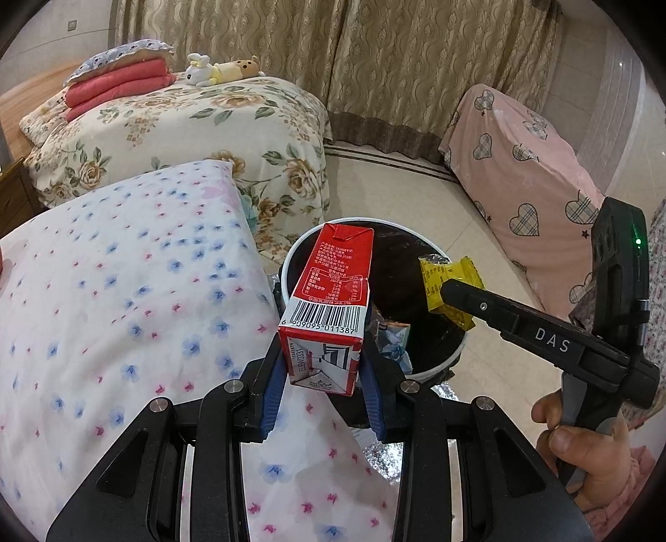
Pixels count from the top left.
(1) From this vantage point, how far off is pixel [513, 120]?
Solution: 101 centimetres
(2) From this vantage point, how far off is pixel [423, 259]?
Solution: 20 centimetres
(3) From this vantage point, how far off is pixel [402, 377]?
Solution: 8 centimetres
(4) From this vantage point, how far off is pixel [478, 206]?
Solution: 138 centimetres
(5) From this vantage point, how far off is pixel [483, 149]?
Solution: 125 centimetres
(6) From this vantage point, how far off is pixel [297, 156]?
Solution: 71 centimetres
